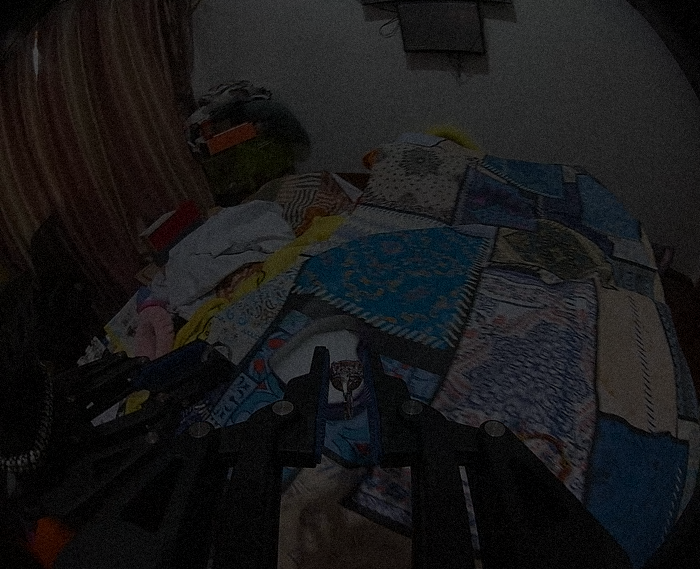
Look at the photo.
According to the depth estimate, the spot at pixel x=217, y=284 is 66.5 centimetres from the camera.
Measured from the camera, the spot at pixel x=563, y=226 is 37.2 centimetres away.
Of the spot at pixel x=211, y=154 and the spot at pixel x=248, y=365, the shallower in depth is the spot at pixel x=248, y=365.
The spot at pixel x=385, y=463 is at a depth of 6.7 centimetres.
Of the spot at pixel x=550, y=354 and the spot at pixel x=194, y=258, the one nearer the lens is the spot at pixel x=550, y=354.
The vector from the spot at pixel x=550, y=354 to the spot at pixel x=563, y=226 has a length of 34.9 centimetres.
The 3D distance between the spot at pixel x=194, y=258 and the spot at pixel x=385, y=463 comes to 80.7 centimetres.
